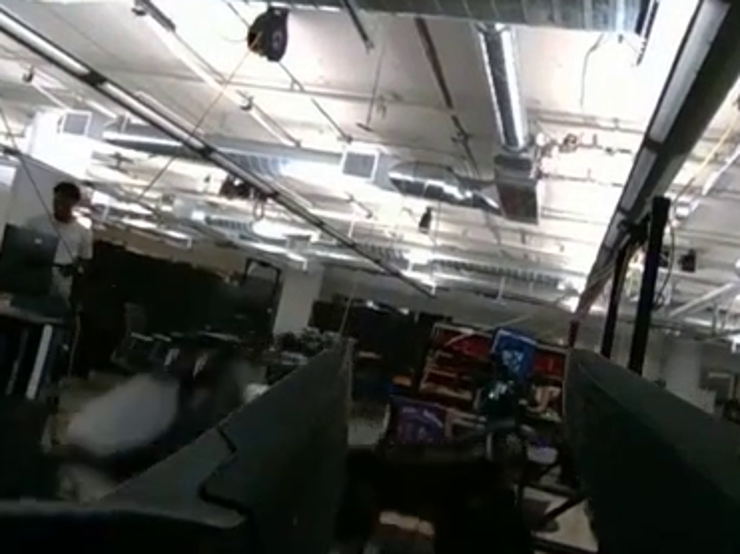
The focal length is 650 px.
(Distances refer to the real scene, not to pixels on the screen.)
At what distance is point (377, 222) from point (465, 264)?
3.025 feet

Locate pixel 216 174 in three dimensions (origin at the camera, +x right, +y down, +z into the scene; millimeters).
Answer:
(-1469, -991, 6288)

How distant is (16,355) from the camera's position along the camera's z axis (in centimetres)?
414.5

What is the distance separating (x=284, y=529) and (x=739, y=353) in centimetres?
604.5

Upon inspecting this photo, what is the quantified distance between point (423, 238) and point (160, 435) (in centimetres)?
581.1

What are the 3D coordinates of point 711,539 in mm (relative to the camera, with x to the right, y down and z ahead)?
(34, 26, 63)

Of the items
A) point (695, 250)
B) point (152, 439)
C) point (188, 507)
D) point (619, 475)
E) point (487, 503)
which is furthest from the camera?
point (695, 250)

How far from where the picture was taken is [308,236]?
20.520ft

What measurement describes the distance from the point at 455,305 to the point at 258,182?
220.3 cm

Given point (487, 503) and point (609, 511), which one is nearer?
point (609, 511)

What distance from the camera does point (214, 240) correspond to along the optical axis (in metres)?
6.368

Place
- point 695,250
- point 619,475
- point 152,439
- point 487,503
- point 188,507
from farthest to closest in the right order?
point 695,250 > point 487,503 > point 152,439 > point 619,475 > point 188,507

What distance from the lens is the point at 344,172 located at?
19.753 ft

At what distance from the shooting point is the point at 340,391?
91 mm

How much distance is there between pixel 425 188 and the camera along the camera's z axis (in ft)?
19.592

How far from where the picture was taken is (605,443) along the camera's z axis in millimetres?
86

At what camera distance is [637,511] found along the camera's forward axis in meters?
0.079

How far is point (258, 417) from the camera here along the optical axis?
0.078 metres

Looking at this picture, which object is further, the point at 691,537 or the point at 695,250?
the point at 695,250

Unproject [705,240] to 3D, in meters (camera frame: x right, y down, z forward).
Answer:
(2.900, -0.320, 5.407)

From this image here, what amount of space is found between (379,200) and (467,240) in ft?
3.006

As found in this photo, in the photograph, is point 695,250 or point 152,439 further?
point 695,250

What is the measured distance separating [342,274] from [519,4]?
12.761ft
